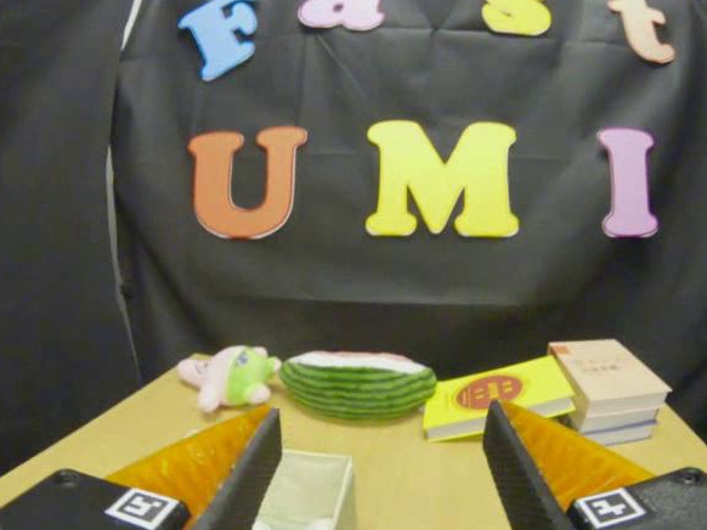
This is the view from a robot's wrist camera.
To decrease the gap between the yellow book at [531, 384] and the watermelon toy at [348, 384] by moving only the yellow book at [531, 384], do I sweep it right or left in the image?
Left
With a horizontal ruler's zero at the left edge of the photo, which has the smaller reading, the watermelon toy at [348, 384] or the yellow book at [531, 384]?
The watermelon toy
